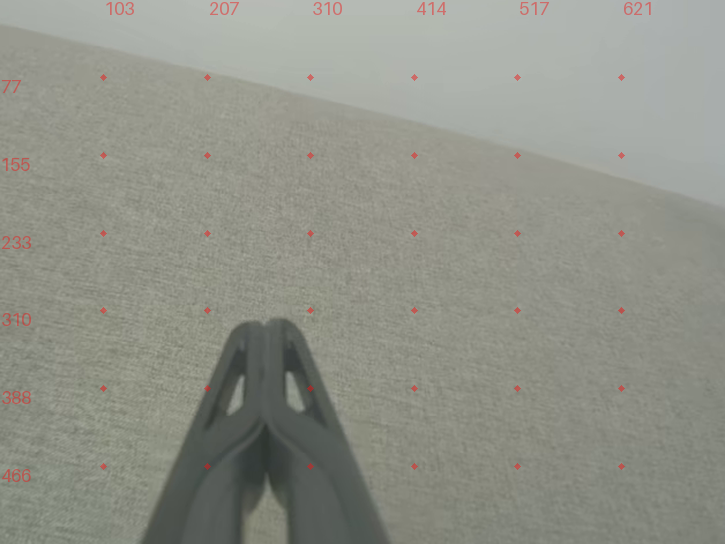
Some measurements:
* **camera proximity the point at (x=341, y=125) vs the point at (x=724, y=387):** The point at (x=724, y=387)
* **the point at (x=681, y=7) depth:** 636 millimetres
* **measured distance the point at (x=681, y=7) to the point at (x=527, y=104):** 174 millimetres
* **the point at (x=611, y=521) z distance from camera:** 226 millimetres
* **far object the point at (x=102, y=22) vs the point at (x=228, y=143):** The point at (x=102, y=22)
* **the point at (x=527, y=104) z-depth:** 691 millimetres
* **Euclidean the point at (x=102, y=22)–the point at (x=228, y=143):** 381 millimetres
